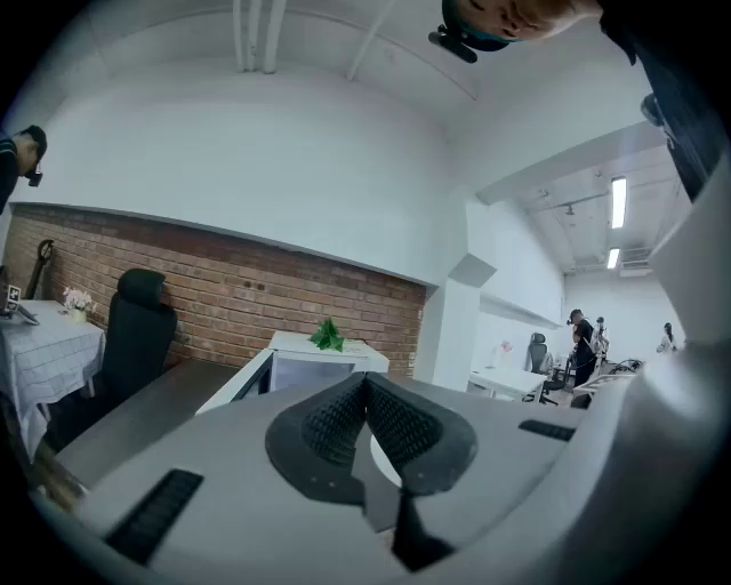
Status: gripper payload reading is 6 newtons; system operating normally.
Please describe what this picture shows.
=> The picture shows a fisheye view past a dark two-fingered gripper into a bright indoor space with white and brick surfaces, furniture, and several people.
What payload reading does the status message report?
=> The status message reports a payload reading of 6 newtons.
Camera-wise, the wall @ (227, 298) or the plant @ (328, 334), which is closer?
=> plant
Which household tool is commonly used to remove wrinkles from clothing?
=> An iron
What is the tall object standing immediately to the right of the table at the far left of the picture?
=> A black office chair
